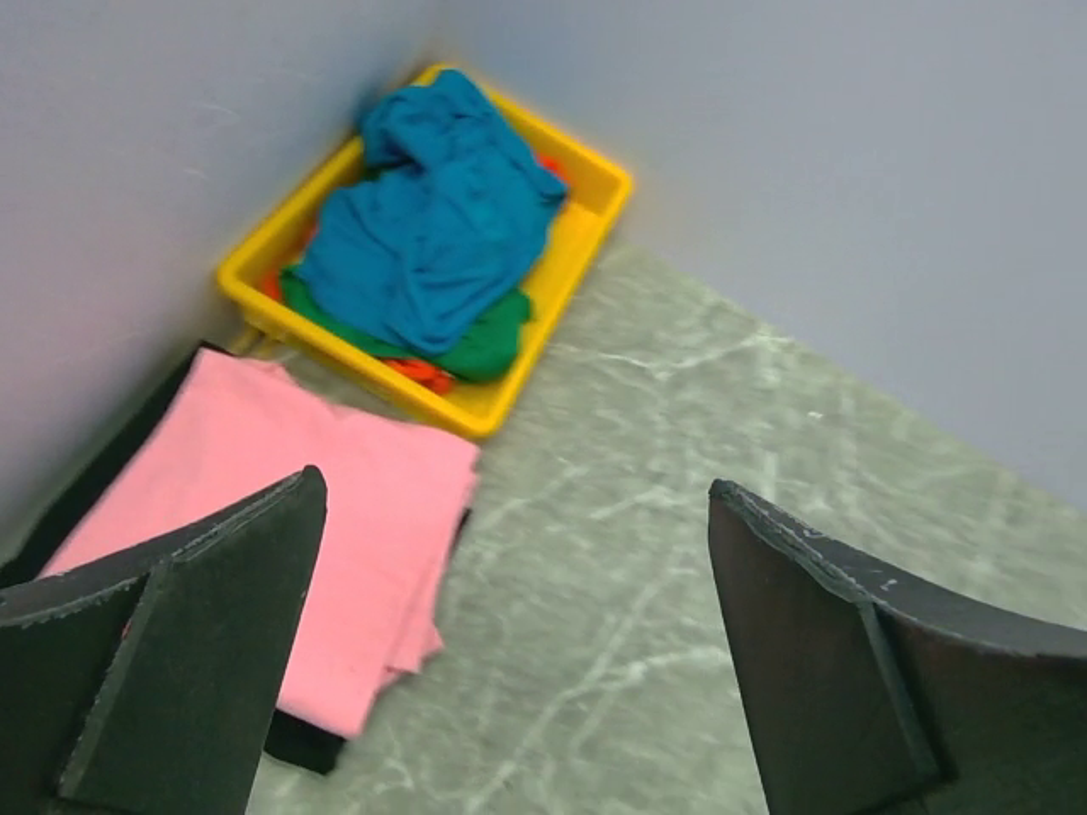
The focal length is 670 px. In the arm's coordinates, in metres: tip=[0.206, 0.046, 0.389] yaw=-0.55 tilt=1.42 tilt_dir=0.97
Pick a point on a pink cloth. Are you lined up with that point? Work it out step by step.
Pink cloth: at (240, 428)
Spot straight below the gripper: (348, 685)
Offset right in the image ~ -0.102 m
Offset up in the image ~ 0.166 m
Image right, in the arm's axes = (cos(yaw), sin(yaw)) = (cos(-0.55), sin(-0.55)) = (0.853, -0.523)
Image up, in the arm's axes = (-sin(yaw), cos(yaw)) = (0.523, 0.853)
Move = offset right * image right + offset up * image up = -0.102 * (0.853, -0.523) + 0.166 * (0.523, 0.853) = (0.000, 0.195) m
New position = tip + move = (0.206, 0.046) + (0.000, 0.195) = (0.206, 0.241) m
Distance to move = sqrt(0.000**2 + 0.195**2) = 0.195 m
Lined up (within 0.02 m)? 0.195 >= 0.02, so no
